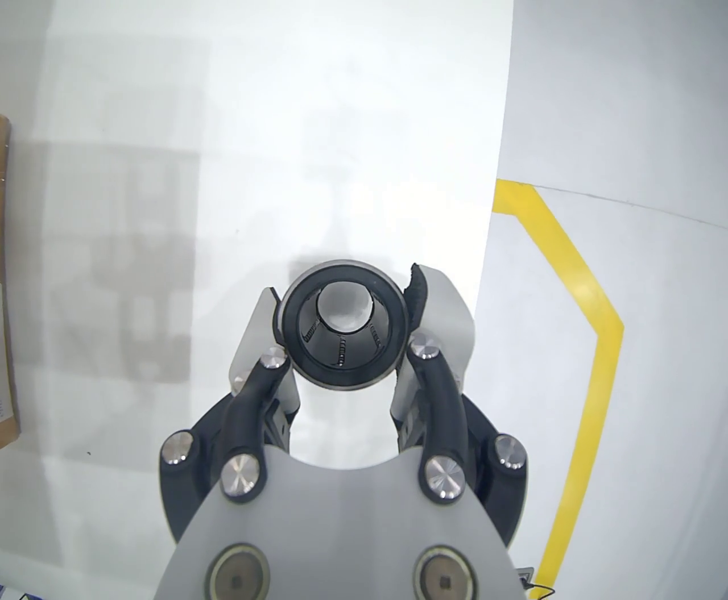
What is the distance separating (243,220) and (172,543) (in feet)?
0.858

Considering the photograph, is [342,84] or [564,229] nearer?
[342,84]

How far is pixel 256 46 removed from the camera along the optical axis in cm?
16.2

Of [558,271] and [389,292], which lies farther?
[558,271]

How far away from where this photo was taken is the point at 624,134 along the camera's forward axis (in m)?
0.774

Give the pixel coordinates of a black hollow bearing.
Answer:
(344, 324)

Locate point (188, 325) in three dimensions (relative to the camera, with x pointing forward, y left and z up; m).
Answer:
(0.181, 0.111, -0.024)

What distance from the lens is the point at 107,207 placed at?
16.9cm

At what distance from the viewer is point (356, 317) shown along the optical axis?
18.4 cm

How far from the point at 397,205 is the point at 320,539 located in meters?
0.168

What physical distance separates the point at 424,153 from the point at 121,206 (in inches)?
7.86

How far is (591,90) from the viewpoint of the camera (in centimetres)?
76.1

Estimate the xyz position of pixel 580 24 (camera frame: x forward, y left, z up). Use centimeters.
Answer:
(74.7, -73.4, 85.0)

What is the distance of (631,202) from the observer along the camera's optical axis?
30.88 inches

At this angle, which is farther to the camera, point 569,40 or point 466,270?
point 569,40

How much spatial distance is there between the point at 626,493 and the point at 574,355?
0.679m

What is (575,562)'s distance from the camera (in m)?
0.924

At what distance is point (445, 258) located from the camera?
18.3 cm
